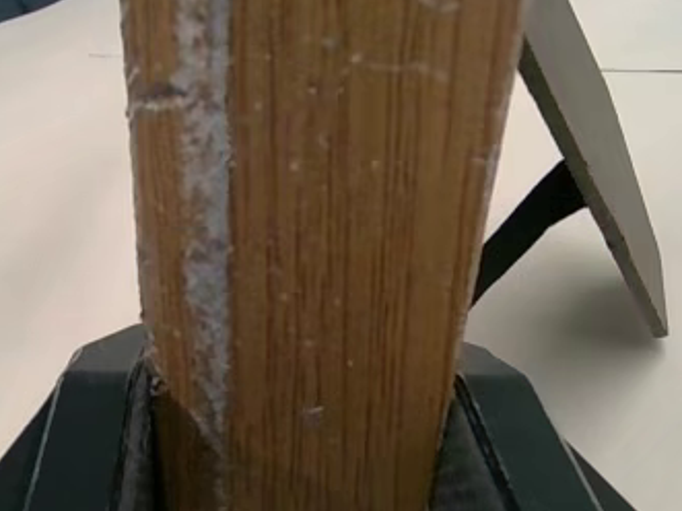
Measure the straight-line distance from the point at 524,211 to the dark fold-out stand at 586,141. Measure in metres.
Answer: roughly 0.031 metres
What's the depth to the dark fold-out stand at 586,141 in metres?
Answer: roughly 0.125 metres
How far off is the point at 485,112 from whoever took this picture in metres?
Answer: roughly 0.066 metres
